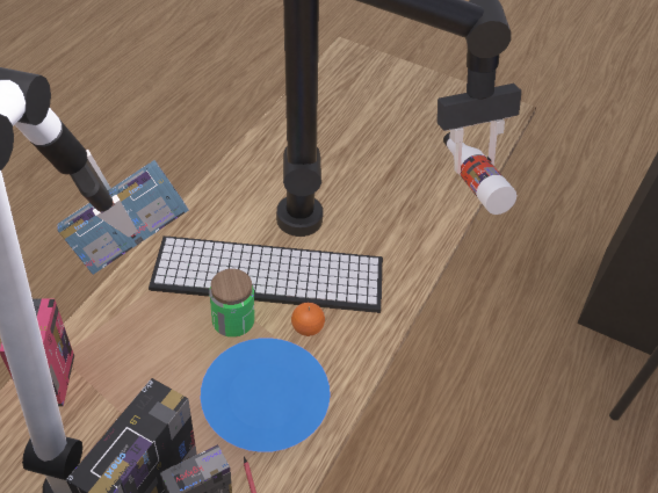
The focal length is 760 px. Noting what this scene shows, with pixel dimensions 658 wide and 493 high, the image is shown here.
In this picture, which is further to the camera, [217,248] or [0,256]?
[217,248]

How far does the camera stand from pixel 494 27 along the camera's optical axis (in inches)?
48.71

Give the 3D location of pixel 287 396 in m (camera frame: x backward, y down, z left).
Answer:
(-1.277, 0.254, 0.071)

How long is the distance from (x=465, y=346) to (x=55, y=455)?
4.483ft

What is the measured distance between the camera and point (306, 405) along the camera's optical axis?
4.147ft

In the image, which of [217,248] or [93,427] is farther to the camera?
[217,248]

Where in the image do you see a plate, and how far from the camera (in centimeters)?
[265, 394], 127.6 centimeters

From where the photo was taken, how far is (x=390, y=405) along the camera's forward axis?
2010 millimetres

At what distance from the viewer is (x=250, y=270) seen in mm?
1434

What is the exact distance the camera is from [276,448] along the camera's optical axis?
1.202 meters

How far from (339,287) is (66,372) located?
19.93 inches

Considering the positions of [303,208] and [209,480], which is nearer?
[209,480]

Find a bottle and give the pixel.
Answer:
(484, 179)

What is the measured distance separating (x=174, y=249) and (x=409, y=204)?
49.8cm

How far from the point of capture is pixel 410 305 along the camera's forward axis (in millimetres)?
1426

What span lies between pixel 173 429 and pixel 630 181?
2.107 m

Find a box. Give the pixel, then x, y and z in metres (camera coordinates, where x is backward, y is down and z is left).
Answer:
(200, 492), at (-1.005, 0.329, 0.172)

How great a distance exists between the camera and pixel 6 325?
0.837 metres

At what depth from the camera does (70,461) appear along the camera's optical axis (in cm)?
103.2

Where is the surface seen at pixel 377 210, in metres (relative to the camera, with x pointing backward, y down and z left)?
(-1.584, -0.075, -0.102)
